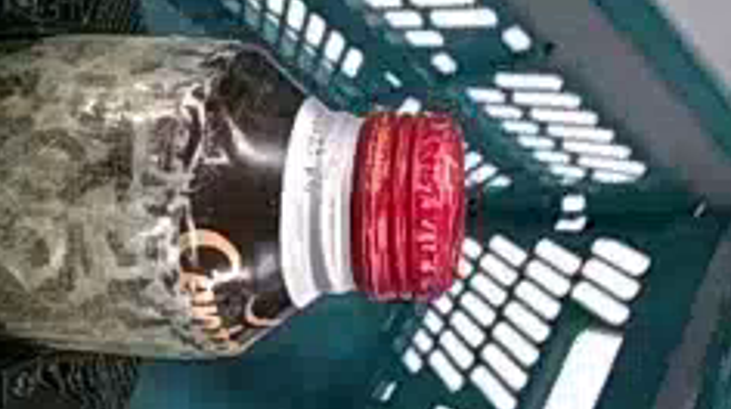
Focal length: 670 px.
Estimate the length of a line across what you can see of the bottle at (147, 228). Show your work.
Actual size ≈ 6.8 cm
Edges: (147, 38), (147, 354)
Size in the image = 354 - 38 = 316 px
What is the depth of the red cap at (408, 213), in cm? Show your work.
Actual size ≈ 3.8 cm
Edges: (408, 116), (408, 299)
Size in the image = 299 - 116 = 183 px
Depth = focal length * actual size / size in the image = 670 * 3.8 / 183 = 13.9 cm
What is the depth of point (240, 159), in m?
0.13
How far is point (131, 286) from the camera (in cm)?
13.0
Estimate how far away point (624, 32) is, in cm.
24.7
